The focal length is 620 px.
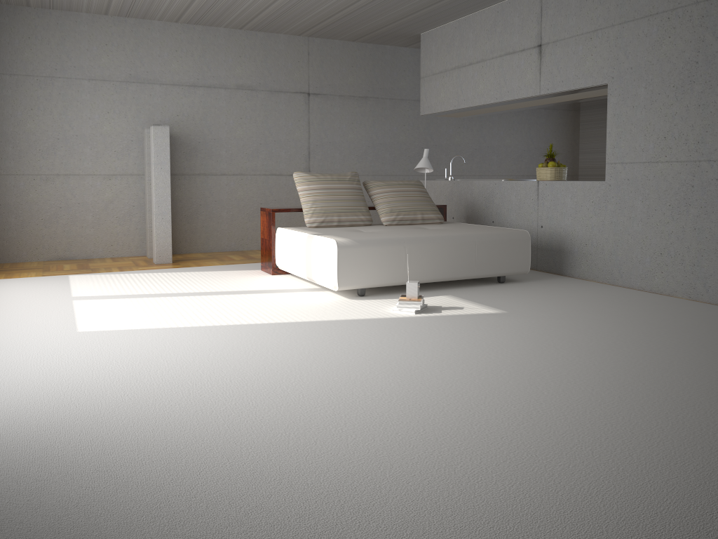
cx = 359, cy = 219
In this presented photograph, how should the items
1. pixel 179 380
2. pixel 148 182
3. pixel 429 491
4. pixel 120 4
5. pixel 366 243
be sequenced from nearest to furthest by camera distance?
pixel 429 491 → pixel 179 380 → pixel 366 243 → pixel 120 4 → pixel 148 182

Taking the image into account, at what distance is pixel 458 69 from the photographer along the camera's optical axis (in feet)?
27.1

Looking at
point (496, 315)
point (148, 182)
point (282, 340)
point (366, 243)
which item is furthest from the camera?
point (148, 182)

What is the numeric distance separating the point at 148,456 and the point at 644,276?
191 inches

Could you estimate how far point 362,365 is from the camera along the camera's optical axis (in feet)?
11.4

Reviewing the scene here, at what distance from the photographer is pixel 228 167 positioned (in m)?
8.82

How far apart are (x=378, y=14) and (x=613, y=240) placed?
4092 mm

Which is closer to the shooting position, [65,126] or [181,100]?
[65,126]

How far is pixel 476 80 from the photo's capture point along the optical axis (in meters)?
7.90

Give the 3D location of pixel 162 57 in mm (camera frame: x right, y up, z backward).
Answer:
(-2644, 2175, -8332)

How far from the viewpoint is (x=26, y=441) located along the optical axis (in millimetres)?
2466

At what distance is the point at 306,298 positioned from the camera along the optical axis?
5.39 m

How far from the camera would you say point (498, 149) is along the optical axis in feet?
35.8

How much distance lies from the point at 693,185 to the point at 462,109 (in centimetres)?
359

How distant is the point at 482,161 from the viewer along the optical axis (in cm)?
1078

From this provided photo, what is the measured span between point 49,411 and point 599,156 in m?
10.5

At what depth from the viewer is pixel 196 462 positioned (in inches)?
89.6

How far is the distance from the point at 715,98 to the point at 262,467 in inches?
186

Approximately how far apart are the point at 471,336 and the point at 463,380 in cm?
92

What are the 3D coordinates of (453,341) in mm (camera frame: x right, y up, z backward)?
(604, -778, -3970)

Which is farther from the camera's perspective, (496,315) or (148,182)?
(148,182)

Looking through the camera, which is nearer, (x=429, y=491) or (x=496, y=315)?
(x=429, y=491)

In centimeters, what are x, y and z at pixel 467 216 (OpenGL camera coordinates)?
(143, 4, -817)
